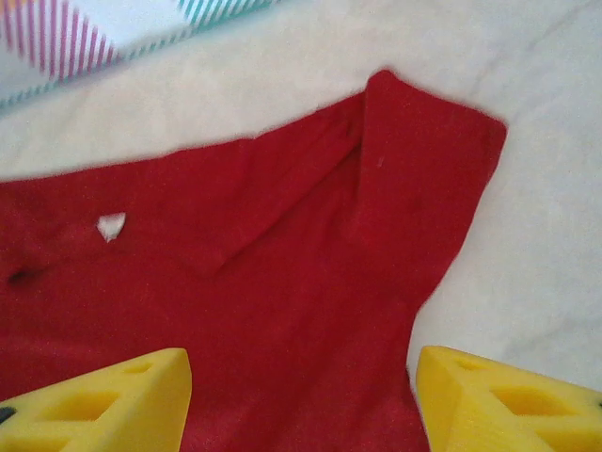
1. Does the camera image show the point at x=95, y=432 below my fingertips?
Yep.
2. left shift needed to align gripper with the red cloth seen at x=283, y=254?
yep
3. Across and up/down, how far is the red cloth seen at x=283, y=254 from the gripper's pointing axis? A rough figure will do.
Go 1 cm to the left and 9 cm down.
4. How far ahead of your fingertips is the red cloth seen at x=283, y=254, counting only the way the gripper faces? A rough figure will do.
Close to 20 cm.
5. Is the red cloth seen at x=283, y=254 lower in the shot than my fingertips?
Nope.
